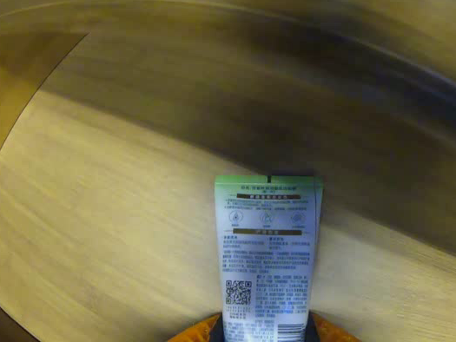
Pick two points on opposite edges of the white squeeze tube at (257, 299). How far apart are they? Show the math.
True size ≈ 4.2 cm
Opposite edges: (222, 299), (309, 299)
Apparent size = 309 - 222 = 87 px
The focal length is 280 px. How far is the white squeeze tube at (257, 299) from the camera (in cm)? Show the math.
Depth = focal length · true size / apparent size = 280 · 4.2 / 87 = 13.5 cm
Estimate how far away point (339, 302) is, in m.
0.142
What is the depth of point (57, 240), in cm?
14.3
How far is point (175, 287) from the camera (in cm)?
14.3
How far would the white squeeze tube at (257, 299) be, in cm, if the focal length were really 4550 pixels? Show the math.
Depth = focal length · true size / apparent size = 4550 · 4.2 / 87 = 219.7 cm
